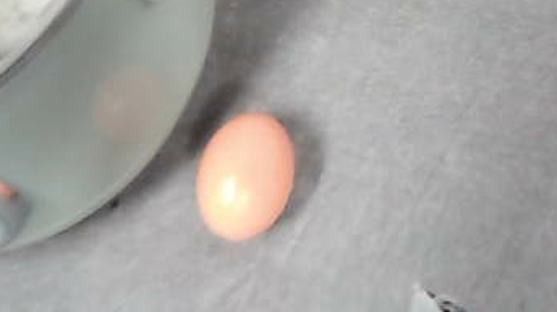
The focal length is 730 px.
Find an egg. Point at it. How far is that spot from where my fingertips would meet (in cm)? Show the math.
Where the fingertips would meet: at (177, 308), depth ≈ 13.4 cm
Egg: at (245, 175), depth ≈ 31.5 cm
Forward = object depth - fingertip depth = 31.5 - 13.4 = 18.1 cm
Right of the fingertips ≈ 2.9 cm
Down from the fingertips ≈ -2.2 cm
Distance = √(forward² + right² + down²) = √(18.1² + 2.9² + (-2.2)²) = 18.5 cm
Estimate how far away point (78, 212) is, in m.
0.330
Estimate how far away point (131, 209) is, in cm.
36.5
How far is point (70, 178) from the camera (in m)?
0.304
